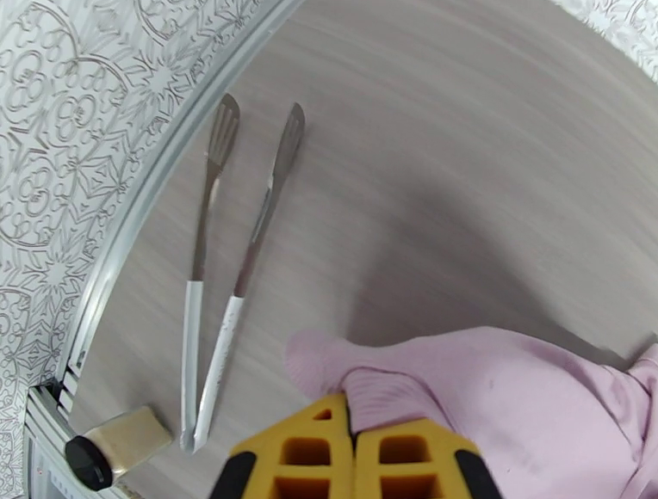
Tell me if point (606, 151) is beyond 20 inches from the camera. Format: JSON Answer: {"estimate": false}
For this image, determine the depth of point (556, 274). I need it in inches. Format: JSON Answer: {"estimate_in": 9.8}
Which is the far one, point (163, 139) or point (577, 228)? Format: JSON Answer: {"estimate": "point (163, 139)"}
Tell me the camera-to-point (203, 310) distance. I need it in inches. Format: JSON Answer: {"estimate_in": 10.6}
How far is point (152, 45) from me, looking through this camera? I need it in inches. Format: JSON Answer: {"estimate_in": 9.8}
